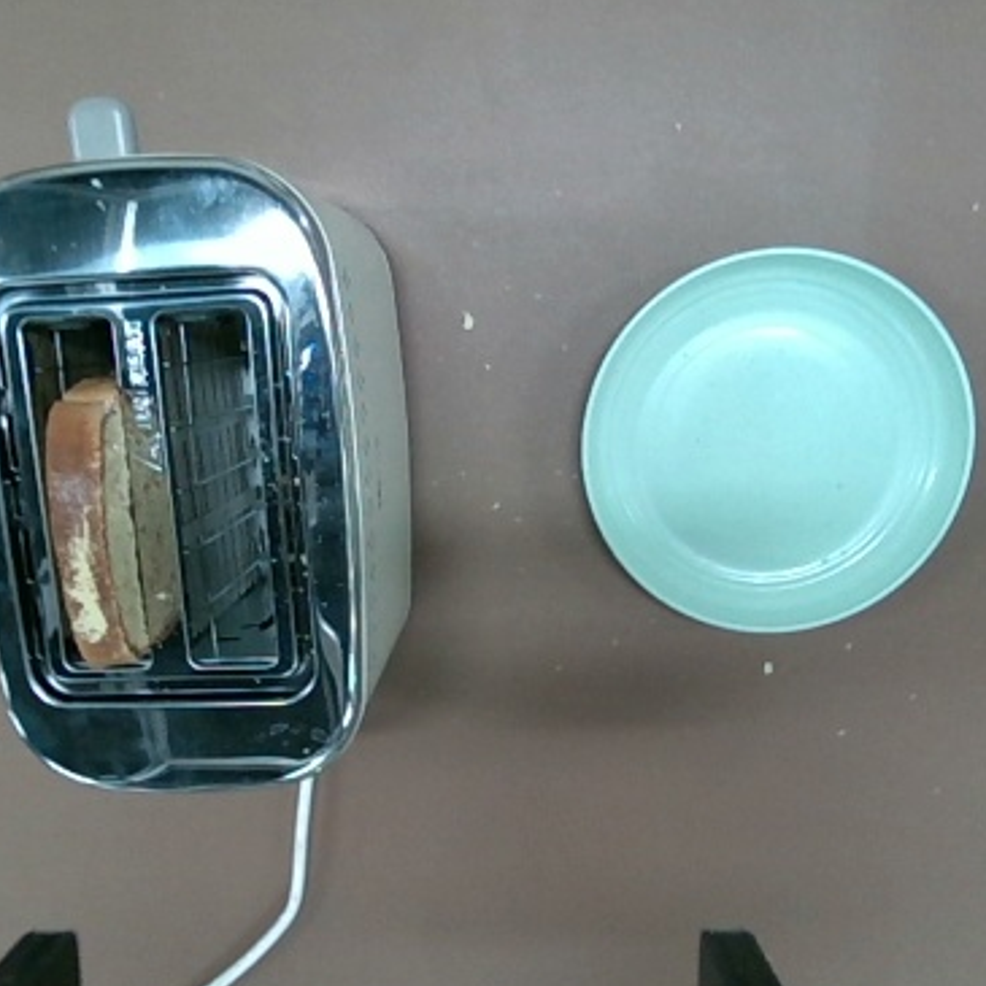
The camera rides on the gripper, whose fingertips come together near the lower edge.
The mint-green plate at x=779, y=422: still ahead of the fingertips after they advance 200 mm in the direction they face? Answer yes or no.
yes
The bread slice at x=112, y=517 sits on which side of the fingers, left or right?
left
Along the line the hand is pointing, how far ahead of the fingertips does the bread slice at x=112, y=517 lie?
21 cm
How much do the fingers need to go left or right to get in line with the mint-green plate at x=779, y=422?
18 cm to the right
